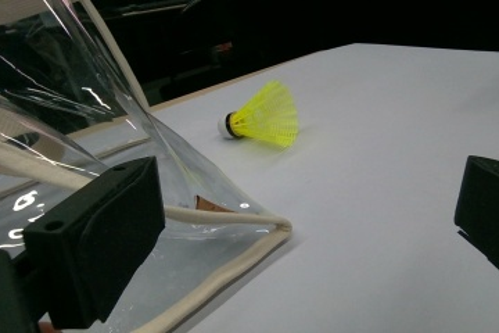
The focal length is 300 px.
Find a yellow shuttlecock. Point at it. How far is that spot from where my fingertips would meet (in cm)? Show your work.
Where the fingertips would meet: at (313, 186), depth ≈ 11.4 cm
Yellow shuttlecock: at (264, 117), depth ≈ 29.8 cm
Forward = object depth - fingertip depth = 29.8 - 11.4 = 18.4 cm
Right of the fingertips ≈ -3.4 cm
Down from the fingertips ≈ -5.6 cm
Total distance = sqrt(forward^2 + right^2 + down^2) = sqrt(18.4^2 + (-3.4)^2 + (-5.6)^2) = 19.5 cm
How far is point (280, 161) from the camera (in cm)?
27.5
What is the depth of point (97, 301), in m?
0.063
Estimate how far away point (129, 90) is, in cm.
30.9
